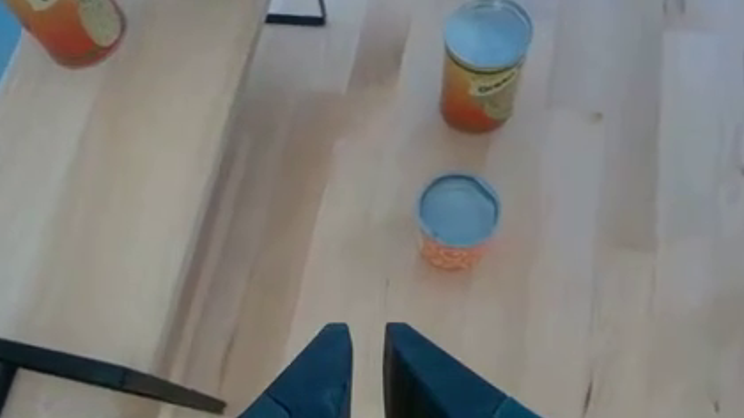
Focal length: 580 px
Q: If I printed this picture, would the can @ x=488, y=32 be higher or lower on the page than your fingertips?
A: higher
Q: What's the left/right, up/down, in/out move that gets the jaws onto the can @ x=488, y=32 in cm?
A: right: 12.7, then up: 6.2, then forward: 37.8
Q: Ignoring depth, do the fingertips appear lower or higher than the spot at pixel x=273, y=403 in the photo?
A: higher
